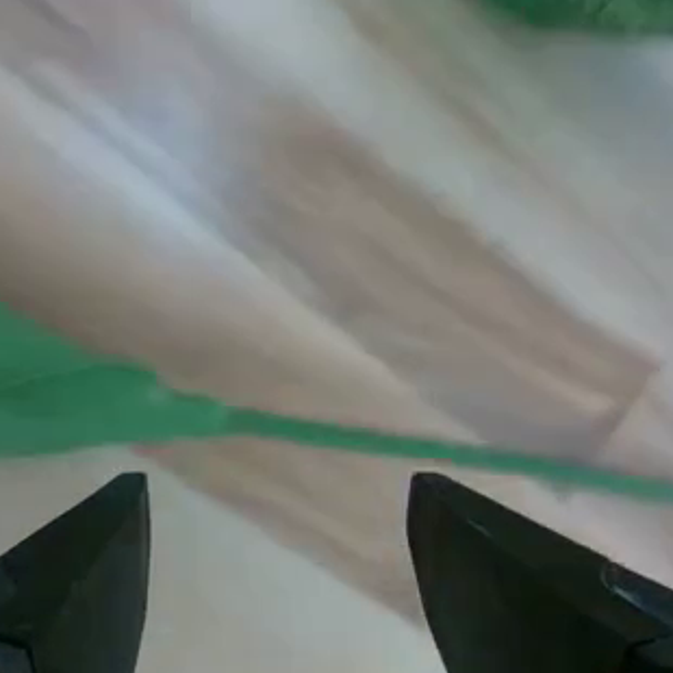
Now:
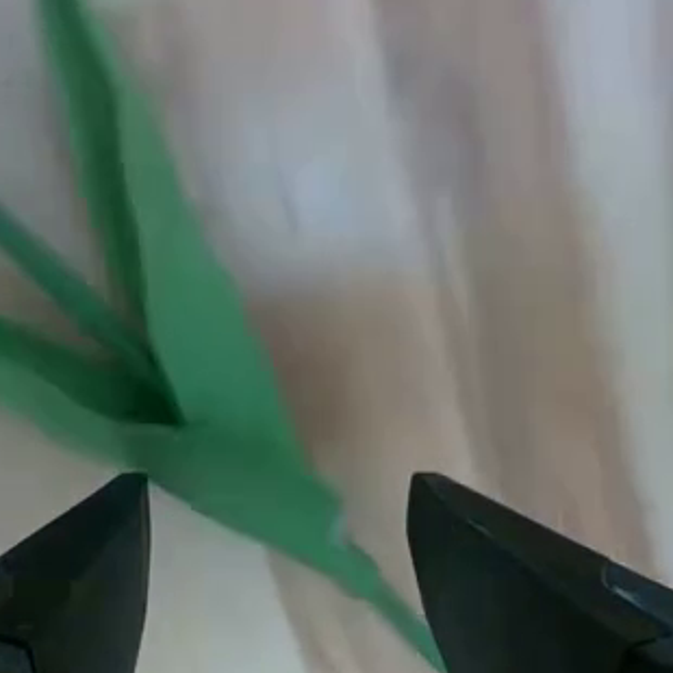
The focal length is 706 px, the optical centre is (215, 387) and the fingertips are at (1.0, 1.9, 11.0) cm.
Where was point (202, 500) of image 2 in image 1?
[16, 445]
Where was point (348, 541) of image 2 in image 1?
[171, 393]
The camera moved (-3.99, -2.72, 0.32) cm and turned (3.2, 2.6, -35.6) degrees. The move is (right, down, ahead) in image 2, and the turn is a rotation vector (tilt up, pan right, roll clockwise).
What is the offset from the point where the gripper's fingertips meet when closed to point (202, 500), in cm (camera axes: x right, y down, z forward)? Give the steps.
Same point in image 1: (16, 445)
Lens distortion: small
Without the rotation = (16, 445) rotated by (-3.2, -2.6, 35.6) degrees = (-26, 345)
Shift in x = -26 - 202 = -228 px
Pixels from centre = -26 - 215 = -241 px
Depth = (focal length * move right - pixels from centre * move ahead) / shift = (706 * (-3.99) - (-241) * 0.32) / (-228) = (-2816.94 - (-77.12)) / (-228) = -2739.82 / (-228) = 12.0 cm
Right of the camera = (x - centre x) * depth / focal length = (202 - 215) * 12.0 / 706 = -0.2 cm
Down from the camera = (y - centre y) * depth / focal length = (500 - 387) * 12.0 / 706 = 1.9 cm
From the fingertips = (right, down, depth) - fingertips = (-0.2, 1.9, 12.0) - (1.0, 1.9, 11.0) = (-1.2, 0.0, 1.0) cm
Between the fingers? maybe
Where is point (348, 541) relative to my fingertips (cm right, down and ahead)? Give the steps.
Same point in image 1: (171, 393)
Lens distortion: small
Without the rotation = (171, 393) rotated by (-3.2, -2.6, 35.6) degrees = (134, 394)
Shift in x = 134 - 348 = -214 px
Pixels from centre = 134 - 215 = -81 px
Depth = (focal length * move right - pixels from centre * move ahead) / shift = (706 * (-3.99) - (-81) * 0.32) / (-214) = (-2816.94 - (-25.92)) / (-214) = -2791.02 / (-214) = 13.0 cm
Right of the camera = (x - centre x) * depth / focal length = (348 - 215) * 13.0 / 706 = 2.4 cm
Down from the camera = (y - centre y) * depth / focal length = (541 - 387) * 13.0 / 706 = 2.8 cm
From the fingertips = (right, down, depth) - fingertips = (2.4, 2.8, 13.0) - (1.0, 1.9, 11.0) = (1.4, 0.9, 2.0) cm
Between the fingers? no
